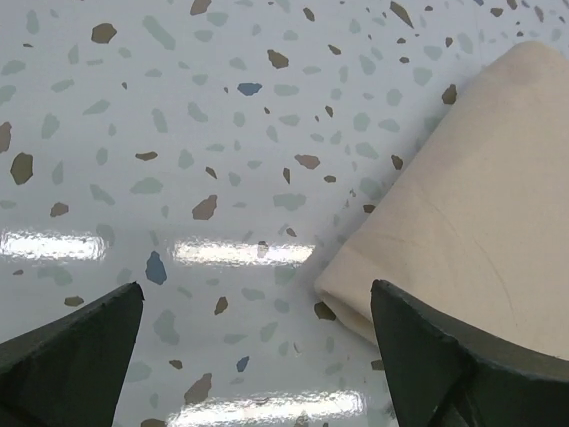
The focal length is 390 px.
1. Distance of the spot at [316, 376] from the lens? Reply in plain English.
The distance between the lens and the spot at [316, 376] is 26.8 centimeters.
2. Distance of the spot at [215, 78] from the lens? Reply in plain English.
The distance between the lens and the spot at [215, 78] is 29.7 centimeters.
3. Distance of the spot at [202, 281] from the lens? Reply in plain English.
The distance between the lens and the spot at [202, 281] is 25.8 centimeters.
4. Distance of the spot at [216, 56] from the lens? Reply in plain English.
The distance between the lens and the spot at [216, 56] is 30.1 centimeters.
5. Distance of the spot at [89, 206] from the lens? Reply in plain English.
The distance between the lens and the spot at [89, 206] is 24.6 centimeters.
6. Distance of the spot at [528, 277] from the lens? Reply in plain English.
The distance between the lens and the spot at [528, 277] is 25.4 centimeters.
